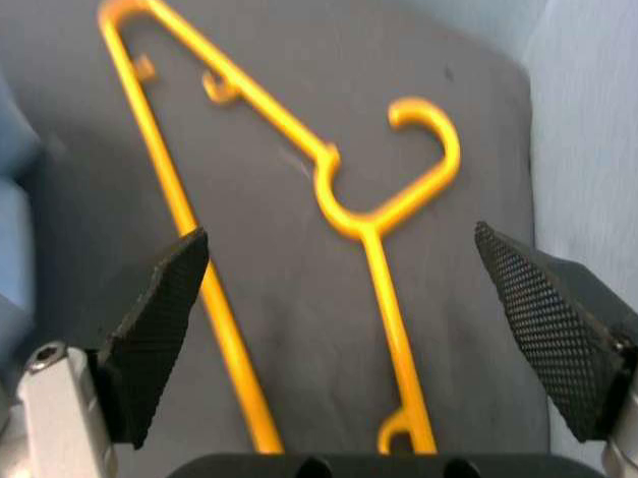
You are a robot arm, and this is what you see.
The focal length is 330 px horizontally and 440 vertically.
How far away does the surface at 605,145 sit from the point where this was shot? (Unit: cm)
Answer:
Looks like 20.0 cm.
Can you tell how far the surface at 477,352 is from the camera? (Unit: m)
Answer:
Its depth is about 0.221 m.
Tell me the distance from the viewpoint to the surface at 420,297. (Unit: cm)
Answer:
It's roughly 22.8 cm from the lens.
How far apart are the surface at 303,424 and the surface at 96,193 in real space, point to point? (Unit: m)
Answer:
0.177 m
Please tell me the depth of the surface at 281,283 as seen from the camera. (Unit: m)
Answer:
About 0.219 m from the camera.
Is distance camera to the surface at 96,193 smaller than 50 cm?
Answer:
Yes.
